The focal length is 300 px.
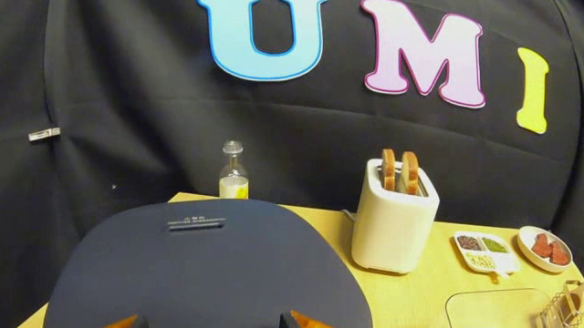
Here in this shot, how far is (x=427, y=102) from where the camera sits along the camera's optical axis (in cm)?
68.5

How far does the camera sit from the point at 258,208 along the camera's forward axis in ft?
0.923

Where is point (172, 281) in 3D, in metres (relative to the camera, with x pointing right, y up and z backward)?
(-0.079, -0.090, -0.170)

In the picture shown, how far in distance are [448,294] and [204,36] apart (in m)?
0.833

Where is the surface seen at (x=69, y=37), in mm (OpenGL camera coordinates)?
(-626, 481, -622)

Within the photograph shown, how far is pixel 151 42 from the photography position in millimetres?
663

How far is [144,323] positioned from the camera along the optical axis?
0.112 metres

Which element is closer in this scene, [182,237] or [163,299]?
[163,299]

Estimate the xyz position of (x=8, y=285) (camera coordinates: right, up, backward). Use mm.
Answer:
(-765, -370, -446)

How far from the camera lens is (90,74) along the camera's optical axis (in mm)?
668

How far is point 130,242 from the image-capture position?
0.203 metres

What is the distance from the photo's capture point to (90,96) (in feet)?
2.216

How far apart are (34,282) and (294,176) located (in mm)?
859

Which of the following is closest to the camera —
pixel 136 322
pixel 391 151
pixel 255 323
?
pixel 136 322

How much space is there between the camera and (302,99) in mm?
697

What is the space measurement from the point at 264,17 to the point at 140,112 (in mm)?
435

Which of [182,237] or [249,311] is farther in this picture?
[182,237]

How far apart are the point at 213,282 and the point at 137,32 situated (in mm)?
789

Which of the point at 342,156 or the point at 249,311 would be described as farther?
the point at 342,156

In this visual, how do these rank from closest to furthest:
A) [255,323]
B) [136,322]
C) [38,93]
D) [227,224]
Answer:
[136,322]
[255,323]
[227,224]
[38,93]

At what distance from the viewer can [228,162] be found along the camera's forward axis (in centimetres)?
59.0

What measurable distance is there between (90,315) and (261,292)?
0.114 meters

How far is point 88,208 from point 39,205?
16.5 centimetres
